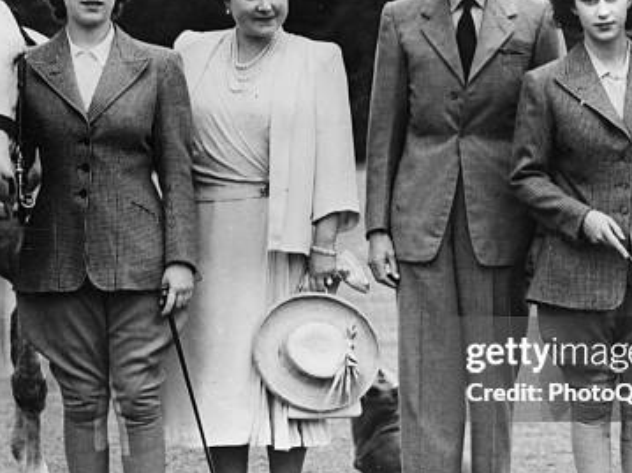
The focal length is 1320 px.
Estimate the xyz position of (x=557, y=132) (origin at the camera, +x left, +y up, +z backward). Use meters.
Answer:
(-0.75, 0.32, -4.06)

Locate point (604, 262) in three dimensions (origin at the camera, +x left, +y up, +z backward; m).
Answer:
(-0.88, -0.08, -3.99)

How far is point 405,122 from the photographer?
429cm

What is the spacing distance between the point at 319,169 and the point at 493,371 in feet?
2.82

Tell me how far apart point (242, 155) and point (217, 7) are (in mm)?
2049

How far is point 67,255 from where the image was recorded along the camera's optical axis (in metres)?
4.00

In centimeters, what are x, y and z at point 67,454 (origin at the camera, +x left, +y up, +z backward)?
(77, -68, -410)

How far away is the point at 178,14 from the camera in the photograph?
5917mm

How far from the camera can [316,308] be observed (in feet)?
14.0

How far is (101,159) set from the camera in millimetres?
4022

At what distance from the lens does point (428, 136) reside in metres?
4.22

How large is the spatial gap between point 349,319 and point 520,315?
557mm

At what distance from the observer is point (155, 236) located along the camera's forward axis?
4045 mm

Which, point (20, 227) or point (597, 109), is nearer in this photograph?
point (597, 109)

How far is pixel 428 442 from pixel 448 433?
70mm

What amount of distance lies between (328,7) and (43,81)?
2.16m

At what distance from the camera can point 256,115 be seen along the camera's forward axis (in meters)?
4.22

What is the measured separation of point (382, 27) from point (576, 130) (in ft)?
2.38

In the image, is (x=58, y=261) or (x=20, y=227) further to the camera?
(x=20, y=227)

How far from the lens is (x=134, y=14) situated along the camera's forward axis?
6.07 m
